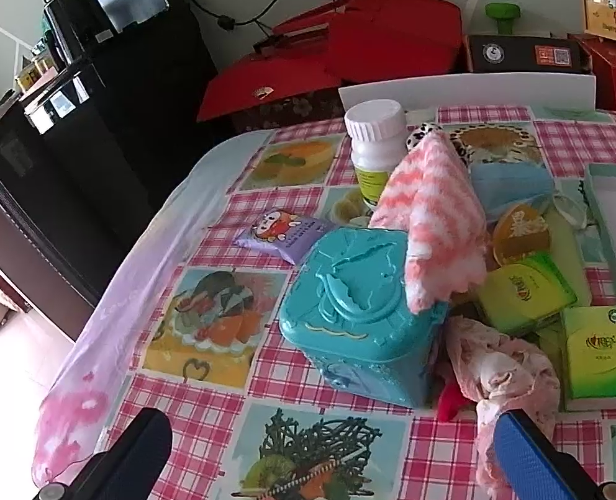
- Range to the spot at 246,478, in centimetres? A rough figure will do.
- I'd say 22 centimetres.
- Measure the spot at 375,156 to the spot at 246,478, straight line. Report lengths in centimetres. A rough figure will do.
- Around 27 centimetres, point to point.
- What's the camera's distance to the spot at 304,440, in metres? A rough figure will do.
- About 0.23 metres.
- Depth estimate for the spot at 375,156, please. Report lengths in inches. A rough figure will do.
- 12 inches.
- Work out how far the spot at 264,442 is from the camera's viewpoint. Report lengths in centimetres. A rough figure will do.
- Its depth is about 23 centimetres.
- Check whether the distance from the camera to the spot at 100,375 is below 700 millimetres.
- Yes.
